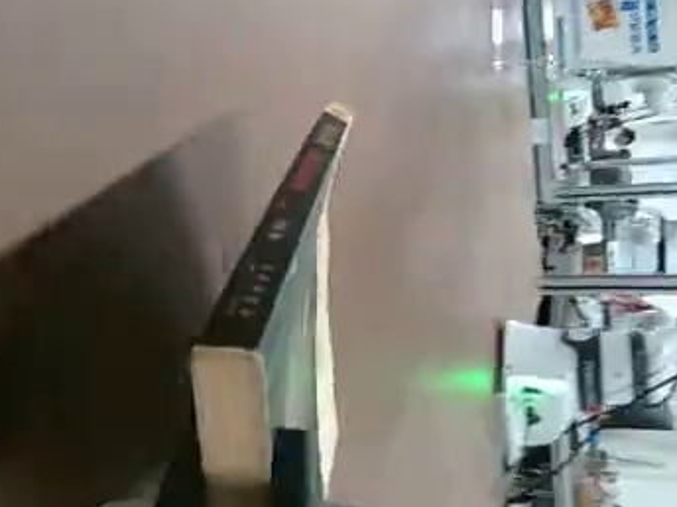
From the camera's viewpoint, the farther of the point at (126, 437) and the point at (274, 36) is the point at (274, 36).
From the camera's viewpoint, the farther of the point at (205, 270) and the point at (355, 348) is the point at (355, 348).
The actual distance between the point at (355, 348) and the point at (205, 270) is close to 22.3cm.
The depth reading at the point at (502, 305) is 126.3cm.
